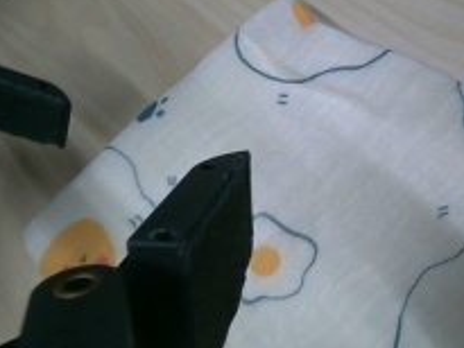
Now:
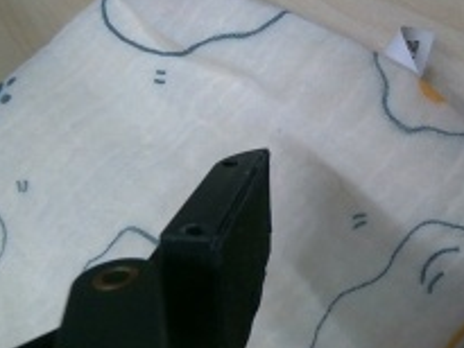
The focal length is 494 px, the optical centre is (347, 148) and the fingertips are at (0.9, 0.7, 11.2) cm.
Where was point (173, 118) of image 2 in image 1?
[294, 131]
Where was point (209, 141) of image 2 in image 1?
[324, 149]
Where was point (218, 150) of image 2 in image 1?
[333, 156]
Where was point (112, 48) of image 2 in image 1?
[243, 76]
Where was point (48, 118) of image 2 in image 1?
[193, 129]
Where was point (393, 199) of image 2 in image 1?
out of view
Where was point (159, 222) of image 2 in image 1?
[283, 210]
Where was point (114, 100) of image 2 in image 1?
[245, 116]
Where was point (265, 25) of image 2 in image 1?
[372, 61]
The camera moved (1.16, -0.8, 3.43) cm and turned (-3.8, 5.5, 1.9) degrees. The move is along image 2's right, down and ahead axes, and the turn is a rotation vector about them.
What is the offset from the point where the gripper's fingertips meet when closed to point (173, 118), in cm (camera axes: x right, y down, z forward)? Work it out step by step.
In image 1: (294, 131)
Lens distortion: small
With the camera's turn undone = (294, 131) rotated by (3.8, -5.5, -1.9) degrees = (244, 100)
Shift in x = 244 - 173 = 71 px
Pixels from centre = 244 - 347 = -103 px
Depth = (focal length · move right - pixels from centre · move ahead) / shift = (494 · 1.16 - (-103) · 3.43) / 71 = (573.04 - (-353.29)) / 71 = 926.33 / 71 = 13.0 cm
Right of the camera = (x - centre x) · depth / focal length = (173 - 347) · 13.0 / 494 = -4.6 cm
Down from the camera = (y - centre y) · depth / focal length = (118 - 148) · 13.0 / 494 = -0.8 cm
From the fingertips = (right, down, depth) - fingertips = (-4.6, -0.8, 13.0) - (0.9, 0.7, 11.2) = (-5.5, -1.5, 1.8) cm
Is that point where the fingertips would close? no
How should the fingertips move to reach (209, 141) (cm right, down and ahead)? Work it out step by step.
In image 1: (324, 149)
Lens distortion: small
With the camera's turn undone = (324, 149) rotated by (3.8, -5.5, -1.9) degrees = (276, 118)
Shift in x = 276 - 209 = 67 px
Pixels from centre = 276 - 347 = -71 px
Depth = (focal length · move right - pixels from centre · move ahead) / shift = (494 · 1.16 - (-71) · 3.43) / 67 = (573.04 - (-243.53)) / 67 = 816.57 / 67 = 12.2 cm
Right of the camera = (x - centre x) · depth / focal length = (209 - 347) · 12.2 / 494 = -3.4 cm
Down from the camera = (y - centre y) · depth / focal length = (141 - 148) · 12.2 / 494 = -0.2 cm
From the fingertips = (right, down, depth) - fingertips = (-3.4, -0.2, 12.2) - (0.9, 0.7, 11.2) = (-4.3, -0.9, 1.0) cm
Is that point where the fingertips would close? maybe
